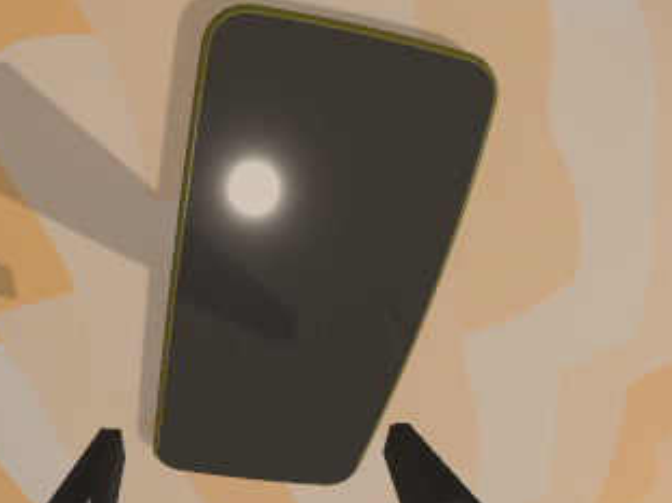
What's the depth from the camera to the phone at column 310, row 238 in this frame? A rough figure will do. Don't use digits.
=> one hundred thirty millimetres
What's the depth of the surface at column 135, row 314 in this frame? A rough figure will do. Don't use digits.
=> one hundred forty-two millimetres
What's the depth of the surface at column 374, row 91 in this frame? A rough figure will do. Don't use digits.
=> one hundred sixteen millimetres
